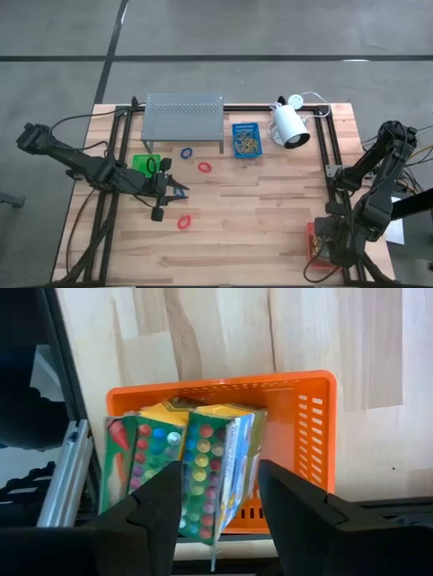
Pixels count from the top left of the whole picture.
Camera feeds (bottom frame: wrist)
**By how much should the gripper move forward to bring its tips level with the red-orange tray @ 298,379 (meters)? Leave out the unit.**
0.073

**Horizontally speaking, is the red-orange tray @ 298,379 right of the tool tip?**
yep

